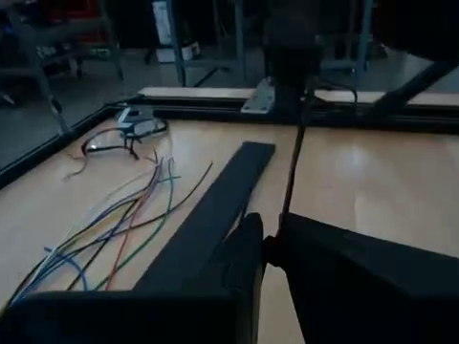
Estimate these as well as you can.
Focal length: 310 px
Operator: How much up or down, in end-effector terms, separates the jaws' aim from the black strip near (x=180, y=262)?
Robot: 0.121 m down
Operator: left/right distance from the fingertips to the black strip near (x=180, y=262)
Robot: 0.071 m to the left
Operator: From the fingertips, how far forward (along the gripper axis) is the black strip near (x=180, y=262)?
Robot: approx. 0.148 m
